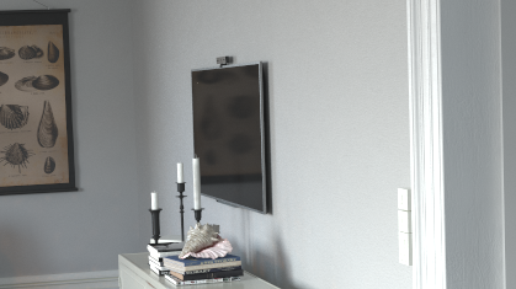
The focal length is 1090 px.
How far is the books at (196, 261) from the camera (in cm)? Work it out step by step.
Edges: (160, 262), (241, 262)
Physical span ~ 30.3 cm
Apparent span = 241 - 160 = 81 px
Distance = focal length * physical span / apparent span = 1090 * 30.3 / 81 = 407.7 cm
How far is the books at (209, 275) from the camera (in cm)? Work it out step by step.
Edges: (168, 277), (243, 272)
Physical span ~ 28.5 cm
Apparent span = sqrt((243 - 168)**2 + (277 - 272)**2) = 75 px
Distance = focal length * physical span / apparent span = 1090 * 28.5 / 75 = 414.2 cm
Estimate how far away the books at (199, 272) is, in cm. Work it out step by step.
Edges: (164, 273), (242, 268)
Physical span ~ 29.2 cm
Apparent span = sqrt((242 - 164)**2 + (273 - 268)**2) = 78 px
Distance = focal length * physical span / apparent span = 1090 * 29.2 / 78 = 408.1 cm
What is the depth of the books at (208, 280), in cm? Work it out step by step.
Edges: (164, 278), (243, 273)
Physical span ~ 30.1 cm
Apparent span = sqrt((243 - 164)**2 + (278 - 273)**2) = 79 px
Distance = focal length * physical span / apparent span = 1090 * 30.1 / 79 = 415.3 cm
